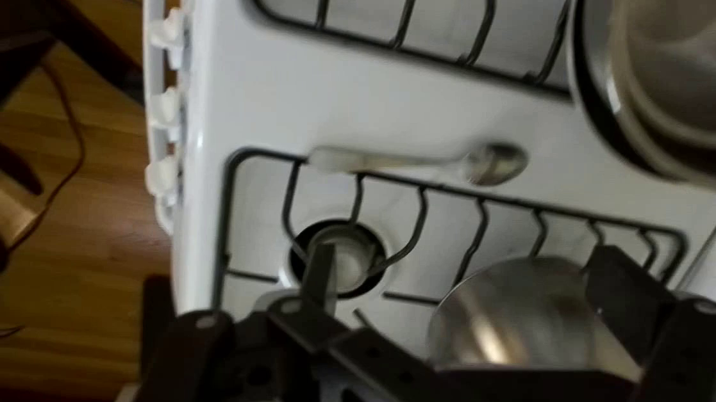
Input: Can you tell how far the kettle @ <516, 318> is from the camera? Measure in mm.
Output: about 400 millimeters
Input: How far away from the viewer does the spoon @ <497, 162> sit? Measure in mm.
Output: about 408 millimeters
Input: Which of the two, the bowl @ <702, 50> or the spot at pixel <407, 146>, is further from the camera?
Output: the spot at pixel <407, 146>
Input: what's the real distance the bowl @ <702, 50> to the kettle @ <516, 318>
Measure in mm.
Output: about 240 millimeters
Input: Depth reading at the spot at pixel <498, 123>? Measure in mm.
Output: about 402 millimeters
